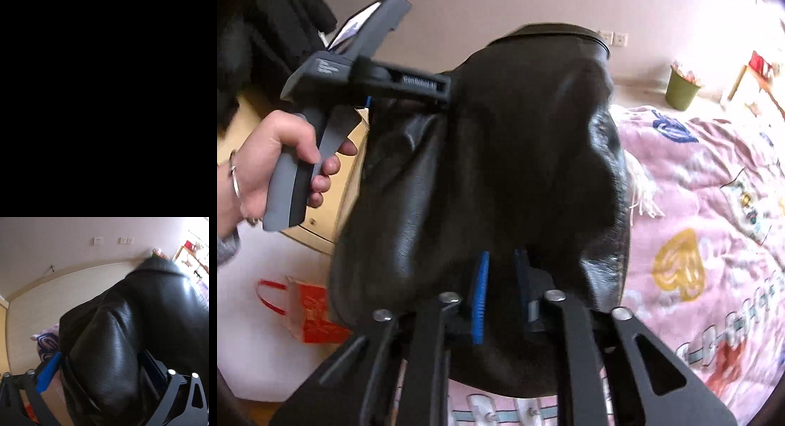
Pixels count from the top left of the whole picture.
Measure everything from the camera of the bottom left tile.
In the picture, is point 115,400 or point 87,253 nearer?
point 115,400

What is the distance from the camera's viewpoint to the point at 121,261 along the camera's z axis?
4.125 ft

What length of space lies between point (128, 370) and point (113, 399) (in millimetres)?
32

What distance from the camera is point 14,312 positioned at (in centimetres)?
79.0

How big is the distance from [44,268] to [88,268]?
56.6 centimetres

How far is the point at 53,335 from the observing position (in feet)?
0.674

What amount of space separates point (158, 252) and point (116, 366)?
5.705ft

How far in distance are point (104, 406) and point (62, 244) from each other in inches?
47.02

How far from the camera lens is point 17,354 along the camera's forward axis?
614 mm

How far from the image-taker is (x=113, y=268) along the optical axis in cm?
117.1

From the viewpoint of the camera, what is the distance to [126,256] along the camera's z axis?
4.073 feet

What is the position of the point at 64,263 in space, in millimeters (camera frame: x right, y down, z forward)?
(-472, -704, 980)

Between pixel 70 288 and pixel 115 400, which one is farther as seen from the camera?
pixel 70 288

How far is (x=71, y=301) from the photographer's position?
91.2cm

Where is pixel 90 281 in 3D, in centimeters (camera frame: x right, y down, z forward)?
(-15.7, -44.4, 103.5)

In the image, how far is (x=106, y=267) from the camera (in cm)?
116.9

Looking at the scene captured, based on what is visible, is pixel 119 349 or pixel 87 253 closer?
pixel 119 349

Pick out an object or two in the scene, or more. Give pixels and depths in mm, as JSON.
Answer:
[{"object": "jacket", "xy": [115, 345], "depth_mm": 92}]
